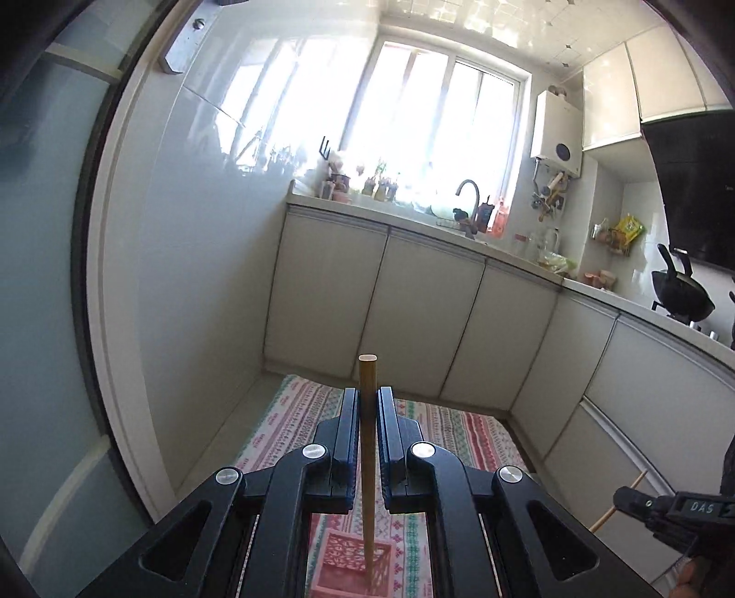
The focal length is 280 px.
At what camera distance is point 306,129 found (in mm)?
863

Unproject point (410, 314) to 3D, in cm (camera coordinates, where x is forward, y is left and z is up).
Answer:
(109.7, -16.0, 3.4)

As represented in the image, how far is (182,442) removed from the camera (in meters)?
0.564

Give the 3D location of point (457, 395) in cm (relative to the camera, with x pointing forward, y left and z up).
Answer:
(120.8, -40.0, -32.8)

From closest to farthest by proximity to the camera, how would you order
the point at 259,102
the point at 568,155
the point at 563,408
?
the point at 259,102 < the point at 563,408 < the point at 568,155

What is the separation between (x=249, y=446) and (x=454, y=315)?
0.896 metres

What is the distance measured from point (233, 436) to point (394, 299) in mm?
766

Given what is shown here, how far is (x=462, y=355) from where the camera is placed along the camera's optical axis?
1145mm

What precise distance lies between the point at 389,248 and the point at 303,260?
1.078 feet

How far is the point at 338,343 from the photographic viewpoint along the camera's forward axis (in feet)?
3.749

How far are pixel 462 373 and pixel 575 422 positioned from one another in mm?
538

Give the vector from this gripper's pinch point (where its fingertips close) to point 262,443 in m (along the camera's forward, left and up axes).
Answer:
(0.312, 0.189, -0.177)

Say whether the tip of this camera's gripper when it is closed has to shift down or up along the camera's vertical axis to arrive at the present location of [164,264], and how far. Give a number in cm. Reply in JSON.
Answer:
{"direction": "up", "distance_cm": 14.0}

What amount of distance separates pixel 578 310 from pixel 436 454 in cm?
116.2

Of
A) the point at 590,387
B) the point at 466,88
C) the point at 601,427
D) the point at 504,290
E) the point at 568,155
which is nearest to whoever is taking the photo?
the point at 601,427

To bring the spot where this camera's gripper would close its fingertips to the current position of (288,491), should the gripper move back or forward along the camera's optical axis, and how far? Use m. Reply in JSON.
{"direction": "back", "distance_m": 0.069}

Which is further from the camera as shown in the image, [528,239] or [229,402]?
[528,239]

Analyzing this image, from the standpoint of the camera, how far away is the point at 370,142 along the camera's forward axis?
58.19 inches

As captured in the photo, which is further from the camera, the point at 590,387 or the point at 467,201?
the point at 467,201

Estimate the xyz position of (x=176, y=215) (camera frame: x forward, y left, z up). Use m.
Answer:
(0.395, 0.345, 0.194)

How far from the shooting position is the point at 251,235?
756 millimetres

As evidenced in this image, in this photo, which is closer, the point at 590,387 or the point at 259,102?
the point at 259,102

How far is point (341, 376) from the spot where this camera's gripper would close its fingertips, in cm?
108.2

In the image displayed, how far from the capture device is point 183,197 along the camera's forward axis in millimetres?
395

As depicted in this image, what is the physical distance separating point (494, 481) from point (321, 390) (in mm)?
619

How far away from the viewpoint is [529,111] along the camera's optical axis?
123.4 cm

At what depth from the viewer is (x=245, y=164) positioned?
1.870 ft
